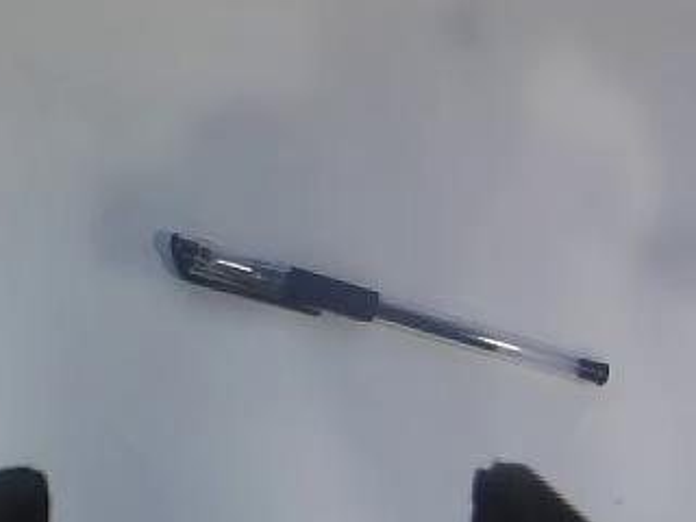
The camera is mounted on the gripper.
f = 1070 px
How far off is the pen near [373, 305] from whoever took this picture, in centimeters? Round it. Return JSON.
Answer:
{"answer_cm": 34}
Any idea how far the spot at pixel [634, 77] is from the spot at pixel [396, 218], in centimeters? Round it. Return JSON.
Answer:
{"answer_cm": 11}
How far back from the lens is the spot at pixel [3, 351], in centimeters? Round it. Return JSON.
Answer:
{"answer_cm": 30}
